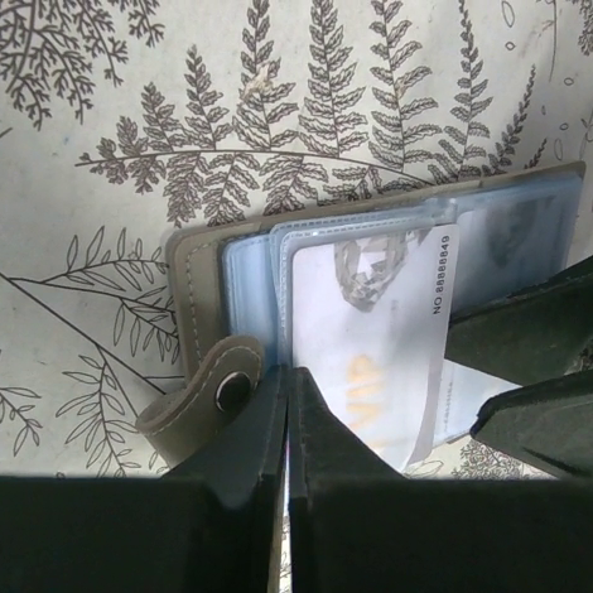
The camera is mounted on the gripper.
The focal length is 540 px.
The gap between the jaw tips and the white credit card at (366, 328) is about 0.026 meters.
